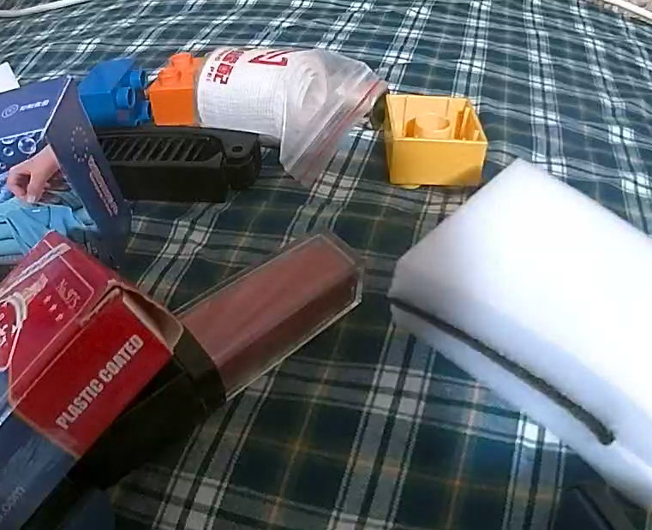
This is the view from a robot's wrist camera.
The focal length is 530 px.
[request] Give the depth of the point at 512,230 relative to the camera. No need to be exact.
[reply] 12 cm
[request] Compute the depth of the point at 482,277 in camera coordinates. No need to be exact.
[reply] 11 cm
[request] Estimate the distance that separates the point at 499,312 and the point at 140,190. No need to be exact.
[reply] 13 cm
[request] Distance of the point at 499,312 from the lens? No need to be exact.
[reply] 11 cm
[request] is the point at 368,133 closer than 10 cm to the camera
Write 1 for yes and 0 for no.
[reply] 0
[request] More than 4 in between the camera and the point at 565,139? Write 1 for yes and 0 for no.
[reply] 1
